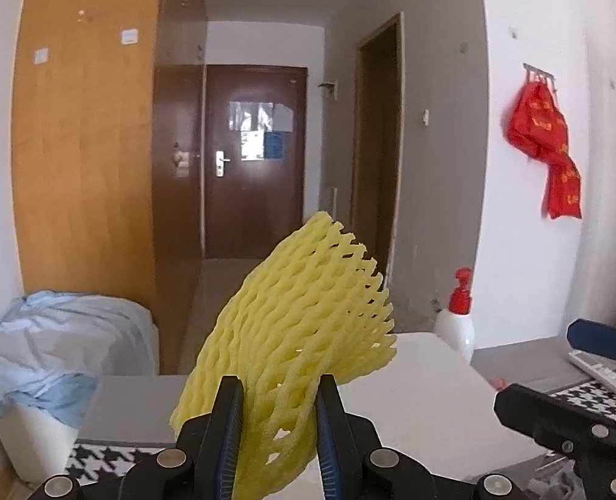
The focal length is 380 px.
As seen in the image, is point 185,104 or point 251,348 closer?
point 251,348

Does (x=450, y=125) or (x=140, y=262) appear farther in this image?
(x=450, y=125)

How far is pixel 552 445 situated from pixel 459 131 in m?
1.676

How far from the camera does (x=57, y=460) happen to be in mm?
867

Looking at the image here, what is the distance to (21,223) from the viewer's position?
1149 millimetres

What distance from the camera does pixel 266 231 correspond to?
3933 mm

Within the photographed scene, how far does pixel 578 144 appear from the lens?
144.9cm

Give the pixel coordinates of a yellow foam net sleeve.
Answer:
(304, 327)

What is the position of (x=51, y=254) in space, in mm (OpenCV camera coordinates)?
(-978, -4, 1208)

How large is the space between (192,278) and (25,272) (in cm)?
152.0

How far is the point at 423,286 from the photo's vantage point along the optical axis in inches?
74.86

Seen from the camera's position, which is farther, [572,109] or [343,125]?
[343,125]

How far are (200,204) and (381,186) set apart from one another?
1.759 meters

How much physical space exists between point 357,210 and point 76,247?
2.113m

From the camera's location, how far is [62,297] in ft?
3.938

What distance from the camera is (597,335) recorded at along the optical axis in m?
0.170

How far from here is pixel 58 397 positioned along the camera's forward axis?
819mm

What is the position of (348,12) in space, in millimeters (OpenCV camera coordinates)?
(392, -2106, 2847)
